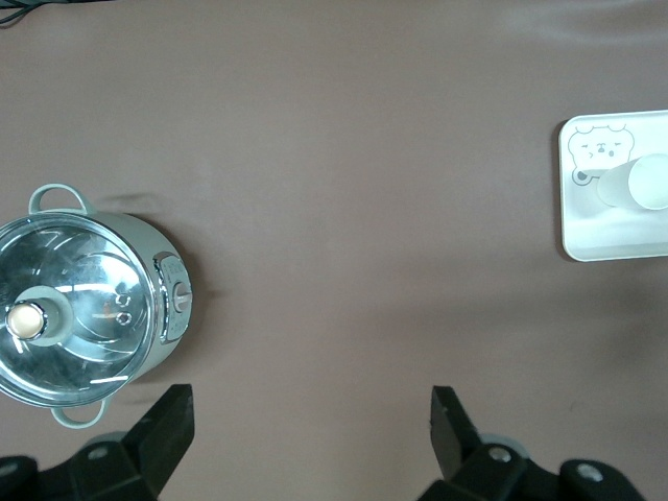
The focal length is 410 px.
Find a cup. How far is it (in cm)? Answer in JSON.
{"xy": [647, 185], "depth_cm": 53.7}
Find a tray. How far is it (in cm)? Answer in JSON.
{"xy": [616, 235], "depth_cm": 62.5}
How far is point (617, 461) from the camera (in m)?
0.65
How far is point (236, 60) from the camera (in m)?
0.61
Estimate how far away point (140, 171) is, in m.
0.61
